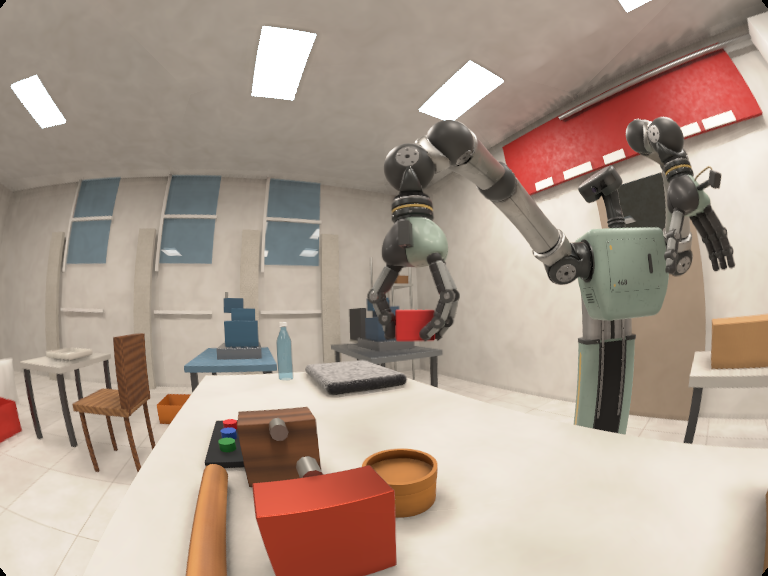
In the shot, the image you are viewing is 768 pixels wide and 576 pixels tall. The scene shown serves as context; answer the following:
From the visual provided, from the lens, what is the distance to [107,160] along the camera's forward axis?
2.488 meters

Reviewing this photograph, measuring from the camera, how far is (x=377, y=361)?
7.285 ft

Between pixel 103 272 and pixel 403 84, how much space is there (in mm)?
4894

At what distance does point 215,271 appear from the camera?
3779 millimetres

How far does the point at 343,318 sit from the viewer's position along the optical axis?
15.146 ft

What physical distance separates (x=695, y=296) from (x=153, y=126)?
568.5 cm

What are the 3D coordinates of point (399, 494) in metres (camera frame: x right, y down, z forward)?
(0.020, 0.273, 0.309)

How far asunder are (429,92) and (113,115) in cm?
363.7

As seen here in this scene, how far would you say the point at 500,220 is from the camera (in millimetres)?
3462

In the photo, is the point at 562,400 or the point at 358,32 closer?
the point at 358,32

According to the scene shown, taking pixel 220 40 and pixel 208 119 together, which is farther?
pixel 208 119

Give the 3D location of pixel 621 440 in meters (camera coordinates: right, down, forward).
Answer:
(0.481, 0.309, 0.378)

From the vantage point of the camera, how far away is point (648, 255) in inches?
23.34

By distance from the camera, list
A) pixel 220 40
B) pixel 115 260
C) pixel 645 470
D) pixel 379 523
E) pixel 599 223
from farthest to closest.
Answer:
pixel 115 260, pixel 599 223, pixel 220 40, pixel 645 470, pixel 379 523

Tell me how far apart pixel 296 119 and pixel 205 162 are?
170.8cm

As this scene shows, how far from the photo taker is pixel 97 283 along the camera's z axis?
2.831 m

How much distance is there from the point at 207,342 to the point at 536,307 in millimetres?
4451

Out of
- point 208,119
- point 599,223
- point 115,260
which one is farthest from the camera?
point 115,260

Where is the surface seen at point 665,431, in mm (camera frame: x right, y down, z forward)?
(2175, 1109, 1231)

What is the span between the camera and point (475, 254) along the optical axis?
3.909 meters

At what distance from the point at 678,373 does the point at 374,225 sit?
15.853 feet

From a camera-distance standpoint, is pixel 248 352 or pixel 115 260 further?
pixel 115 260

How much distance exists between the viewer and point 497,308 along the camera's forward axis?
11.577 feet
